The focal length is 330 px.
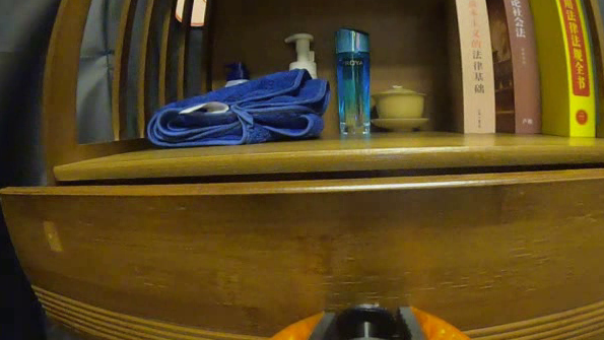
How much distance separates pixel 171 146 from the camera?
38.2 cm

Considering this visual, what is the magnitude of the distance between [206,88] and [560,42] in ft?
2.016

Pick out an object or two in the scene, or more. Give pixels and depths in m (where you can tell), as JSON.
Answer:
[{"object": "tall blue bottle", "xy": [352, 81], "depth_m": 0.543}, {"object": "pump bottle", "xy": [302, 53], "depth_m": 0.581}, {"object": "countertop", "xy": [365, 156]}, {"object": "folded blue towel", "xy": [241, 109], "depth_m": 0.358}, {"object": "small lidded cup", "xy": [400, 105], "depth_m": 0.509}]

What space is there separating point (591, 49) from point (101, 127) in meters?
1.297

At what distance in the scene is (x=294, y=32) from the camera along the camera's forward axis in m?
0.612

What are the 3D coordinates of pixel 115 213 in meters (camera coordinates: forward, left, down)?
(0.182, 0.118, 0.029)

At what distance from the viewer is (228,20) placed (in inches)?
24.82

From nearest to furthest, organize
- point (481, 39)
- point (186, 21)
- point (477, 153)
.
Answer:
point (477, 153)
point (481, 39)
point (186, 21)

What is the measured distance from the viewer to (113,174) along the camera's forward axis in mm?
246

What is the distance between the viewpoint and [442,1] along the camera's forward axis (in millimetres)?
547

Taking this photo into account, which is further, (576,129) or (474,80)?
(474,80)

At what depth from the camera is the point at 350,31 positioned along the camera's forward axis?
1.699 ft

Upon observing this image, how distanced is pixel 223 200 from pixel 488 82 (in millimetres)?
382

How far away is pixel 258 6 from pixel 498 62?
0.485 m

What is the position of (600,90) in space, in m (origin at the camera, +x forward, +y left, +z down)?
(0.272, -0.355, -0.120)

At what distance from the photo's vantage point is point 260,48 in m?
0.629

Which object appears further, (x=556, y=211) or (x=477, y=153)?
(x=477, y=153)

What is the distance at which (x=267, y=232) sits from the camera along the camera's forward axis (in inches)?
6.72
